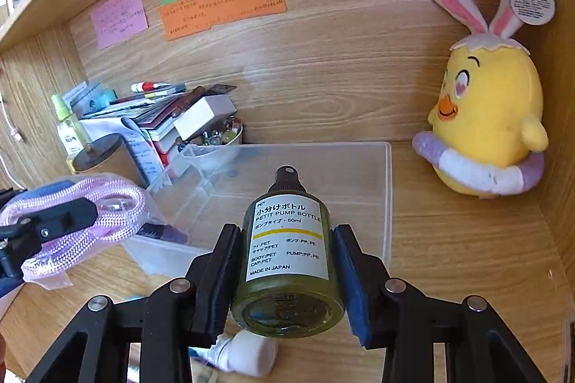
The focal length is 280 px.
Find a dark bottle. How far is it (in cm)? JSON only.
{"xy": [288, 294], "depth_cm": 8.0}
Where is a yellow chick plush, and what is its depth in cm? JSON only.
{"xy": [485, 120], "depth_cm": 20.7}
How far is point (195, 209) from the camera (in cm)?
36.2
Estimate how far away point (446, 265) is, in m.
0.220
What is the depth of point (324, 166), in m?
0.315
